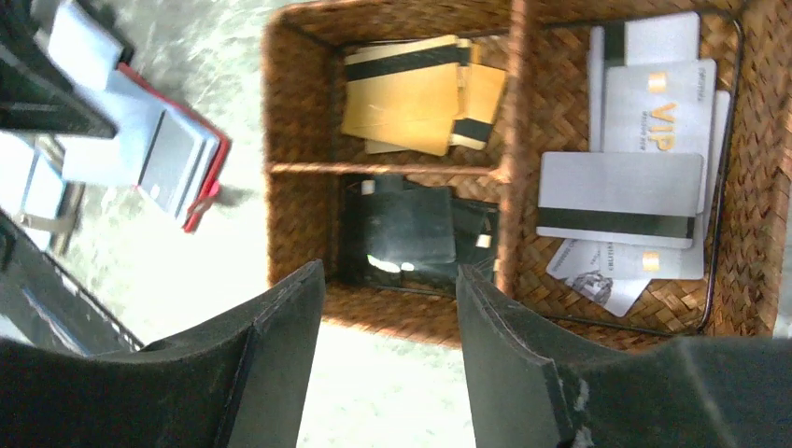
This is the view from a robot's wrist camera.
<question>Is the grey card at column 617, row 196 narrow enough to fit between fingers that open to 12 centimeters? Reply YES or NO.</question>
<answer>YES</answer>
<question>The brown woven basket at column 516, row 37: which way does the pale credit card at column 661, row 93 have to move to get there, right or left?</question>
<answer>left</answer>
<question>Across the image, toward the red cover at column 210, row 189, which way does the grey card at column 617, row 196 need to go? Left or right?</question>
<answer>left</answer>
<question>With the camera as the reference point, is the pale credit card at column 661, row 93 farther or closer than the red cover at column 210, row 189?</question>
<answer>closer</answer>
<question>To get to the grey card at column 617, row 196, does the brown woven basket at column 516, row 37 need to travel up or down in the frame?</question>
<answer>down</answer>
<question>In the image, to move the brown woven basket at column 516, row 37 to the red cover at column 210, row 189, is the direction down or up?</question>
<answer>down</answer>
